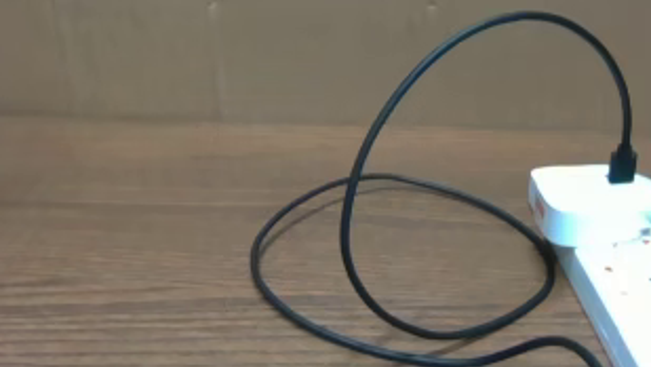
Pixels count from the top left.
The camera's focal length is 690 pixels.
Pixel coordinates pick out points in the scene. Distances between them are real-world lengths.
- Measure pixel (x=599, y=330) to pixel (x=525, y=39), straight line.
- 11.3 inches
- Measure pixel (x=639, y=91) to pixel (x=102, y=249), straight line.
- 17.8 inches
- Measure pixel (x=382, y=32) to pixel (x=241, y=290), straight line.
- 10.8 inches
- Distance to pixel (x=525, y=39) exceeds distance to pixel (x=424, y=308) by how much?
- 7.0 inches
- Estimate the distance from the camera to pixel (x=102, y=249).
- 17.9 inches
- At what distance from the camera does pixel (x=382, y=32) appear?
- 23.0 inches
